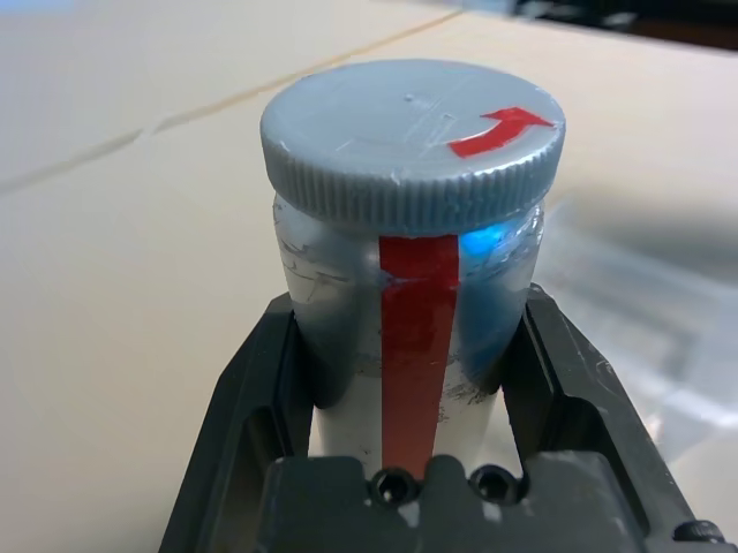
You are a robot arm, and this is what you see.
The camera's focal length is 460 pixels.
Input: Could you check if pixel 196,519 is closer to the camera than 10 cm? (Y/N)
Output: Y
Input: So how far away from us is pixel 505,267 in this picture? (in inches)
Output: roughly 2.9 in
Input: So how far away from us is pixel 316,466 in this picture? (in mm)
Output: roughly 65 mm
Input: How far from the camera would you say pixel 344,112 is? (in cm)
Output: roughly 7.2 cm
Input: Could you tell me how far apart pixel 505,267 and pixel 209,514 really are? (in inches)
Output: roughly 2.2 in
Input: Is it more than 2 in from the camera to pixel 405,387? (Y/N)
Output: Y
